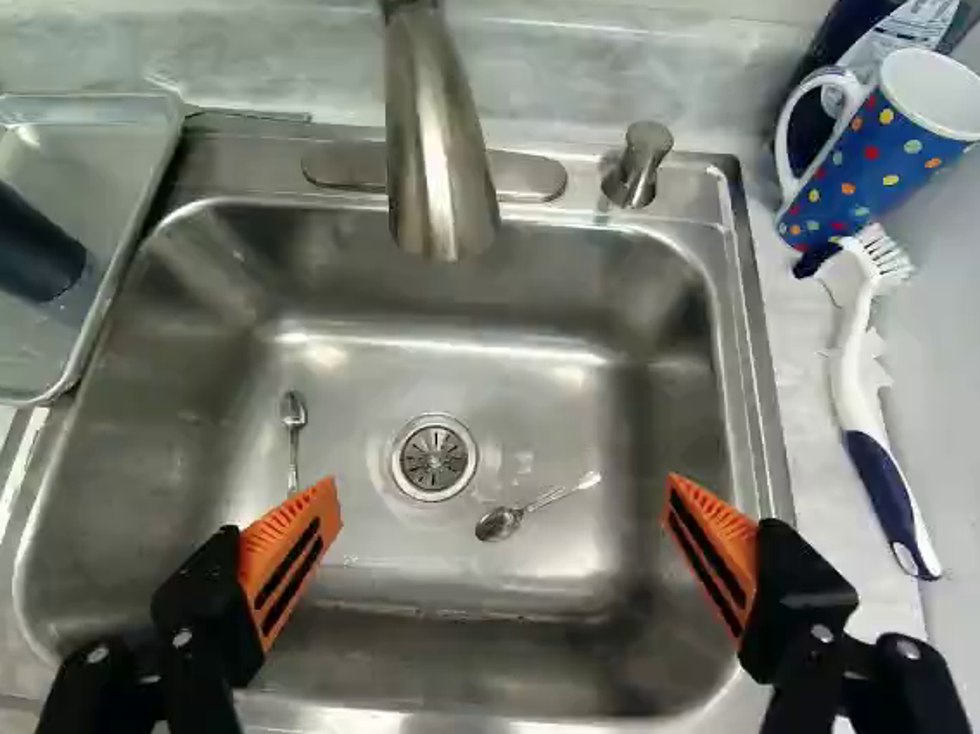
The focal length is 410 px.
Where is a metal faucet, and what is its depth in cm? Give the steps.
Pixel: (439, 152)
Opposite edges: (386, 113), (474, 106)
Span in pixels = √((474 - 386)² + (113 - 106)²) = 88 px
Real span ≈ 3.8 cm
Depth = focal length × real span / span in pixels = 410 × 3.8 / 88 = 17.7 cm
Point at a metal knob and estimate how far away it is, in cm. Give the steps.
Pixel: (638, 163)
Opposite edges: (620, 155), (658, 173)
Span in pixels = √((658 - 620)² + (173 - 155)²) = 42 px
Real span ≈ 3.8 cm
Depth = focal length × real span / span in pixels = 410 × 3.8 / 42 = 37.1 cm
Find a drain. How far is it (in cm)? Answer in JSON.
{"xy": [434, 458], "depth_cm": 54.2}
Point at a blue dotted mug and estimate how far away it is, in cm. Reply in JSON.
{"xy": [889, 158], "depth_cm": 28.9}
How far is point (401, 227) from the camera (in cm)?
18.4
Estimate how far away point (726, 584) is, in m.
0.132
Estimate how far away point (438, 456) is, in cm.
54.2
